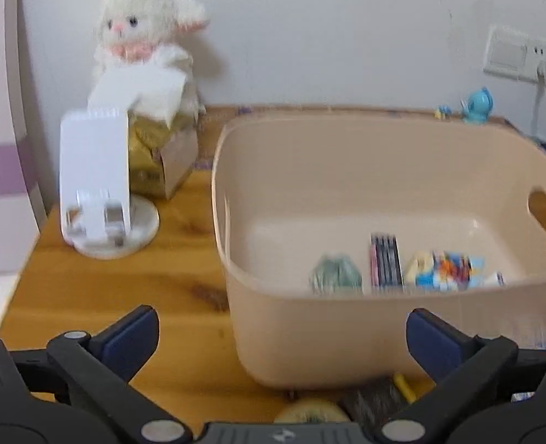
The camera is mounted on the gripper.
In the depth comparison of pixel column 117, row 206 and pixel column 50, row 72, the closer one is pixel column 117, row 206.
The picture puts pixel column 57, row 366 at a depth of 8 centimetres.
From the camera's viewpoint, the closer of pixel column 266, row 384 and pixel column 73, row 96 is pixel column 266, row 384.
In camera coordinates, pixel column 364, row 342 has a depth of 22 centimetres.
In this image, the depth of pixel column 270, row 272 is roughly 36 centimetres.
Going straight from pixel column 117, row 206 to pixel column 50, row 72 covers 40 centimetres.
